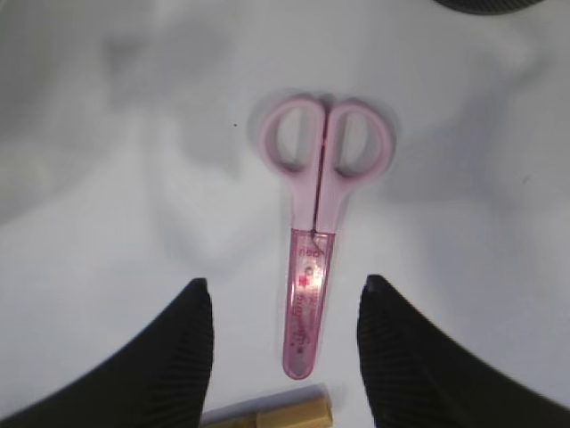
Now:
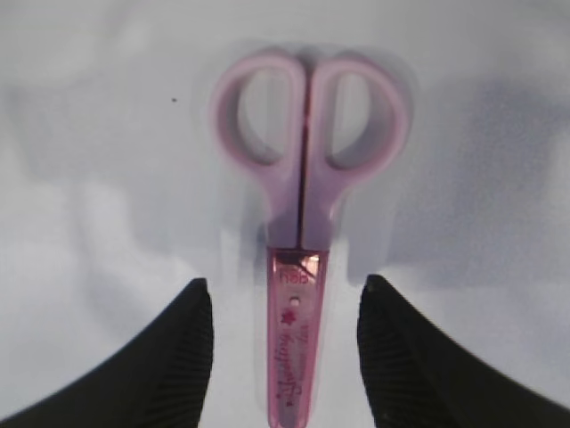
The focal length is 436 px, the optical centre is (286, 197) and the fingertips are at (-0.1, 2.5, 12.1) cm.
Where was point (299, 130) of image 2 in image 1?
[319, 148]
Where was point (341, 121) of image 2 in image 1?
[348, 143]
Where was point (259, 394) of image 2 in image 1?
[278, 343]
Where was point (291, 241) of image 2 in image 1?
[309, 225]
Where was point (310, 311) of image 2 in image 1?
[320, 278]
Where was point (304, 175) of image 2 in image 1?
[320, 179]
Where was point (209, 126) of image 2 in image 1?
[257, 144]
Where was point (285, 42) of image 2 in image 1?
[312, 90]
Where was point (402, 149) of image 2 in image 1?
[388, 165]
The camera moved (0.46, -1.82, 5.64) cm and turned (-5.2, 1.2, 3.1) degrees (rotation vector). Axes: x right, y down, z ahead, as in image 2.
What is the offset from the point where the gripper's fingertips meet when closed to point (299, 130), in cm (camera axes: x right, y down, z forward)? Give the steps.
In image 1: (319, 148)
Lens distortion: small
Without the rotation = (319, 148) rotated by (5.2, -1.2, -3.1) degrees = (306, 106)
Disparity in y = 106 - 130 = -24 px
Pixels from centre = 106 - 197 = -91 px
Depth = (focal length * move down - pixels from centre * move ahead) / disparity = (436 * (-1.82) - (-91) * 5.64) / (-24) = (-793.52 - (-513.24)) / (-24) = -280.28 / (-24) = 11.7 cm
Right of the camera = (x - centre x) * depth / focal length = (299 - 286) * 11.7 / 436 = 0.3 cm
Down from the camera = (y - centre y) * depth / focal length = (130 - 197) * 11.7 / 436 = -1.8 cm
Offset = (right, down, depth) - fingertips = (0.3, -1.8, 11.7) - (-0.1, 2.5, 12.1) = (0.4, -4.3, -0.4) cm
Between the fingers? no
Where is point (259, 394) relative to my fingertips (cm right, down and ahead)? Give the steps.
In image 1: (278, 343)
Lens distortion: small
Without the rotation = (278, 343) rotated by (5.2, -1.2, -3.1) degrees = (276, 301)
Disparity in y = 301 - 394 = -93 px
Pixels from centre = 301 - 197 = 104 px
Depth = (focal length * move down - pixels from centre * move ahead) / disparity = (436 * (-1.82) - 104 * 5.64) / (-93) = (-793.52 - 586.56) / (-93) = -1380.08 / (-93) = 14.8 cm
Right of the camera = (x - centre x) * depth / focal length = (259 - 286) * 14.8 / 436 = -0.9 cm
Down from the camera = (y - centre y) * depth / focal length = (394 - 197) * 14.8 / 436 = 6.7 cm
Offset = (right, down, depth) - fingertips = (-0.9, 6.7, 14.8) - (-0.1, 2.5, 12.1) = (-0.8, 4.2, 2.7) cm
Between the fingers? no
